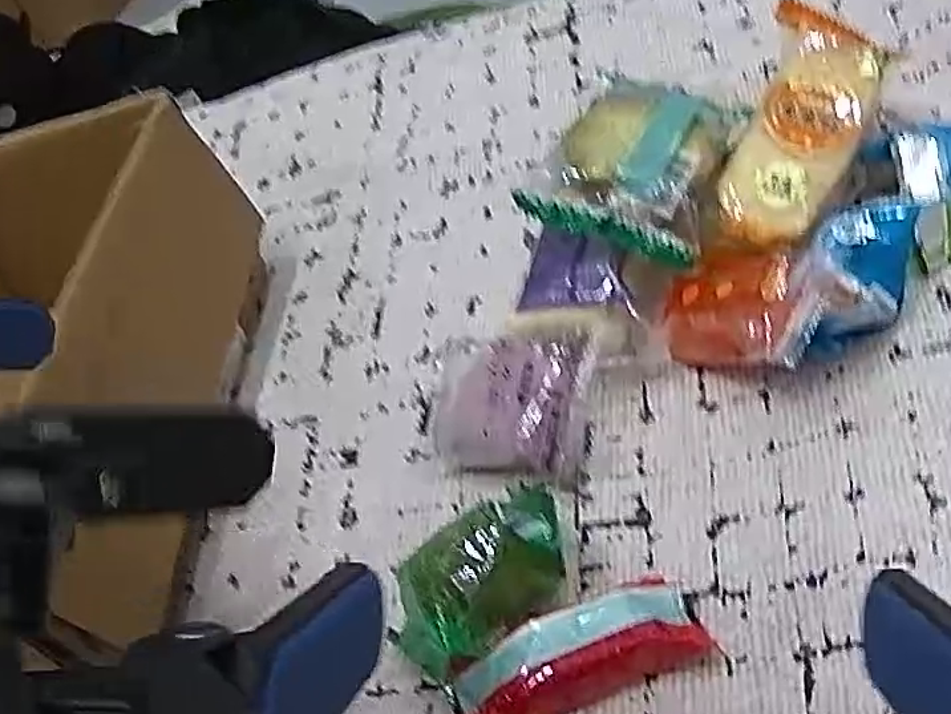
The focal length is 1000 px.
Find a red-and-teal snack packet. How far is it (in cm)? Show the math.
Pixel: (583, 665)
Opposite edges: (456, 712), (687, 610)
Apparent span = √((687 - 456)² + (712 - 610)²) = 253 px
True span ≈ 6.8 cm
Depth = focal length × true span / apparent span = 1000 × 6.8 / 253 = 26.9 cm
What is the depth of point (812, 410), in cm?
29.6
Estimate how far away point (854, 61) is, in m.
0.322
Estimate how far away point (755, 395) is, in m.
0.308
